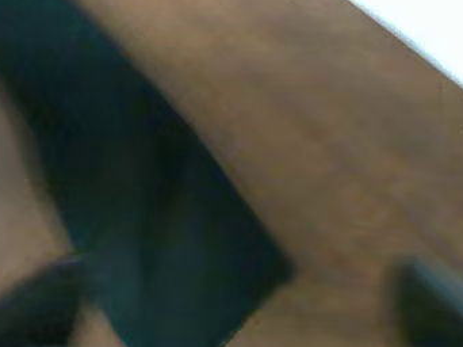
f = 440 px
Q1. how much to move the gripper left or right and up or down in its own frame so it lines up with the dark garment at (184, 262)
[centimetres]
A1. left: 2.5 cm, down: 7.5 cm

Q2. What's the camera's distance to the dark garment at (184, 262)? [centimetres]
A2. 20.4 cm

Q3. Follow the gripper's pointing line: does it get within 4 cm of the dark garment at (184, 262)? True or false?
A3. false

